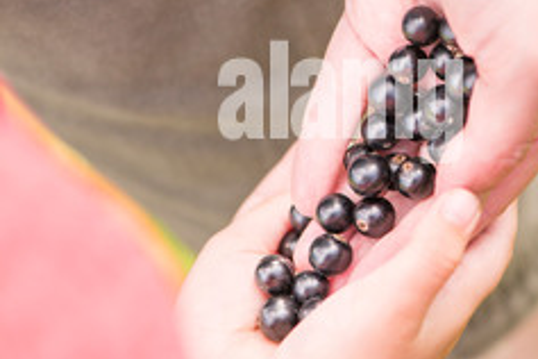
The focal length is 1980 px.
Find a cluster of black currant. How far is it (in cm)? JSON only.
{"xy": [375, 167], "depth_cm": 55.2}
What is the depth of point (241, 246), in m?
0.571
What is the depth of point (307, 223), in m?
0.570
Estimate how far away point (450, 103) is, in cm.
53.4
